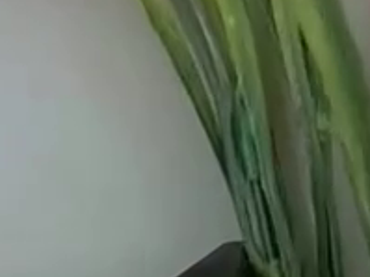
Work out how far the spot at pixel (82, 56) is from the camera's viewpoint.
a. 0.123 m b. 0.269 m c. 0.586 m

a

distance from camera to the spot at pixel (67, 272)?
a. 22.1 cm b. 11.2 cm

b

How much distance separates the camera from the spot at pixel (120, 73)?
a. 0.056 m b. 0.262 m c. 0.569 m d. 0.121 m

d

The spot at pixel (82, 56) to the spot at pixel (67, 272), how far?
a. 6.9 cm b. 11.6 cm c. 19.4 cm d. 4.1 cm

d

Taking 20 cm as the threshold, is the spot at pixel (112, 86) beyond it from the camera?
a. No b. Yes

a

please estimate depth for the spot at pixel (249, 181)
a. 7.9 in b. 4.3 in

b

